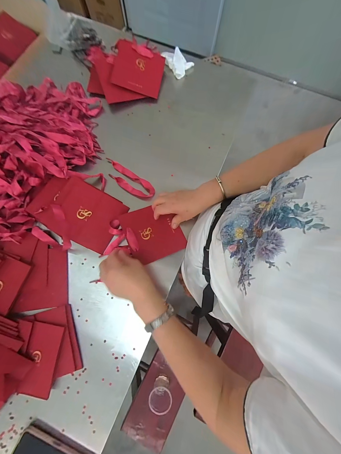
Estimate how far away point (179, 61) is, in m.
0.532
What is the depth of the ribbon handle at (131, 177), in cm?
47.7
